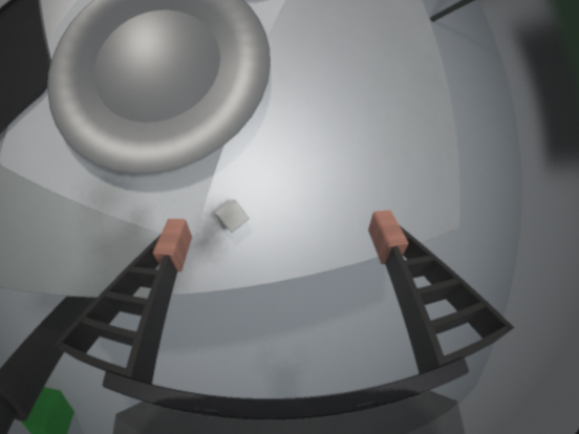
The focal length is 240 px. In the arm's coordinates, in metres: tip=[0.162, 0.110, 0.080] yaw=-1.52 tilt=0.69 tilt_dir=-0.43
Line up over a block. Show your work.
Block: at (232, 215)
Going straight down, the gripper lands at: (225, 202)
Offset right in the picture ≈ 0.002 m
Offset up in the picture ≈ -0.011 m
Picture right, in the arm's axes = (cos(yaw), sin(yaw)) = (cos(-1.52), sin(-1.52)) = (0.051, -0.999)
Picture up, in the arm's axes = (-sin(yaw), cos(yaw)) = (0.999, 0.051)
Move = offset right × picture right + offset up × picture up = 0.002 × (0.051, -0.999) + (-0.011) × (0.999, 0.051) = (-0.011, -0.003) m
Target = tip + move = (0.162, 0.110) + (-0.011, -0.003) = (0.151, 0.107) m
Distance to move = √((-0.011)² + (-0.003)²) = 0.011 m
Lined up to begin with (within 0.02 m)? 0.011 < 0.02, so yes
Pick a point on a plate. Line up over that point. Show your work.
Plate: at (157, 73)
Going straight down, the gripper lands at: (225, 202)
Offset right in the picture ≈ -0.073 m
Offset up in the picture ≈ 0.138 m
Picture right, in the arm's axes = (cos(yaw), sin(yaw)) = (cos(-1.52), sin(-1.52)) = (0.051, -0.999)
Picture up, in the arm's axes = (-sin(yaw), cos(yaw)) = (0.999, 0.051)
Move = offset right × picture right + offset up × picture up = -0.073 × (0.051, -0.999) + 0.138 × (0.999, 0.051) = (0.134, 0.080) m
Target = tip + move = (0.162, 0.110) + (0.134, 0.080) = (0.296, 0.190) m
Distance to move = √(0.134² + 0.080²) = 0.156 m
Lined up to begin with (within 0.02 m)? 0.156 ≥ 0.02, so no
